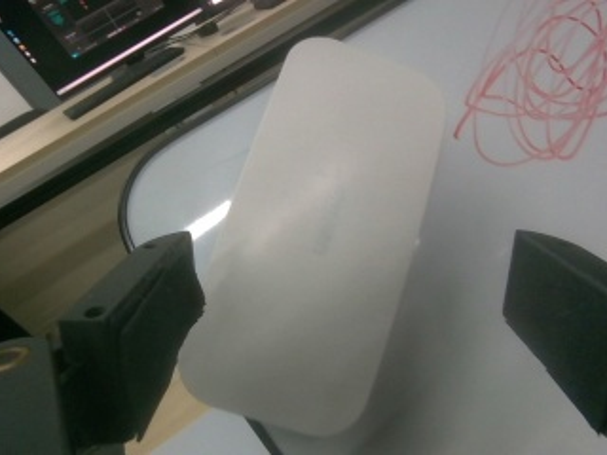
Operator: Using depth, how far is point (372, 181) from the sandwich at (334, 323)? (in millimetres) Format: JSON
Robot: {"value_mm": null}
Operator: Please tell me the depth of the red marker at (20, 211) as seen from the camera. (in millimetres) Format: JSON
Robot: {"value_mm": null}
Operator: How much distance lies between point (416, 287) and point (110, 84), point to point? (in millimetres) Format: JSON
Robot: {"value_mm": 1524}
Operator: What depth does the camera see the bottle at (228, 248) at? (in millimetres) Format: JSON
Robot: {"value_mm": null}
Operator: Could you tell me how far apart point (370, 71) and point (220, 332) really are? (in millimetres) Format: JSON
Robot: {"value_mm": 118}
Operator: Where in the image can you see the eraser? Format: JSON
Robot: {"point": [327, 236]}
